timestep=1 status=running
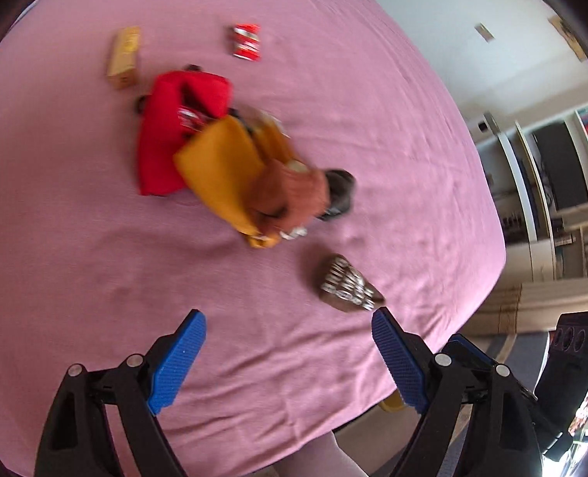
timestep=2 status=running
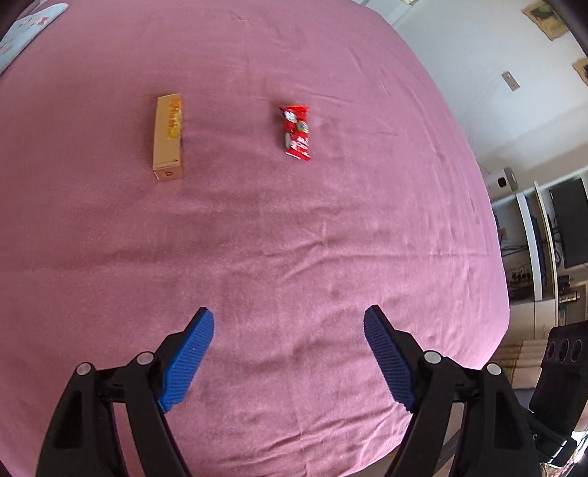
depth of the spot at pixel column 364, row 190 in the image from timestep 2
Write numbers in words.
fifteen inches
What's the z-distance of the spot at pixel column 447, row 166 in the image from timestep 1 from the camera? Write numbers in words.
eighteen inches
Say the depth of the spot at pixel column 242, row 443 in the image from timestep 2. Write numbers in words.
eight inches
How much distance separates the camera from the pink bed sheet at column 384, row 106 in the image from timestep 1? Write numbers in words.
sixteen inches
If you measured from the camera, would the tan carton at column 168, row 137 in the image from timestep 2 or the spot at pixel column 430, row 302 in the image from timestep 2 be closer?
the tan carton at column 168, row 137 in the image from timestep 2
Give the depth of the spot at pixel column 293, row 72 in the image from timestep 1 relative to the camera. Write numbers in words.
thirteen inches
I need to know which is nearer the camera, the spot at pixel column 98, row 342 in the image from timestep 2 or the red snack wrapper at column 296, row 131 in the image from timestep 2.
the spot at pixel column 98, row 342 in the image from timestep 2
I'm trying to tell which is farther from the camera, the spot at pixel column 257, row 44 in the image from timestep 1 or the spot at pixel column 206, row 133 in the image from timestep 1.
the spot at pixel column 257, row 44 in the image from timestep 1
